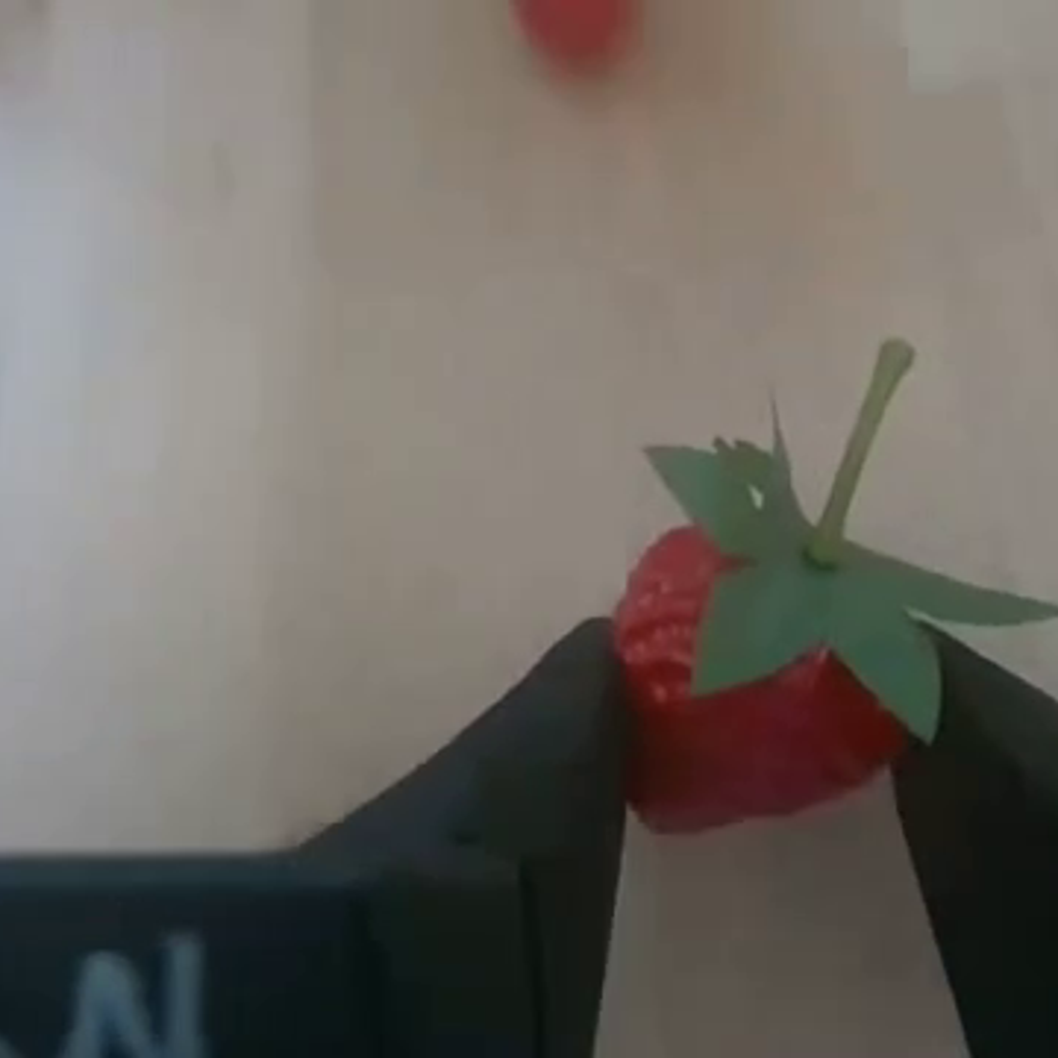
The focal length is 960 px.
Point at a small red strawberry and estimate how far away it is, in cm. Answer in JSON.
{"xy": [774, 648], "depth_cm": 8.9}
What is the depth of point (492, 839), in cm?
6.1
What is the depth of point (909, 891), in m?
0.107
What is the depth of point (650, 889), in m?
0.110
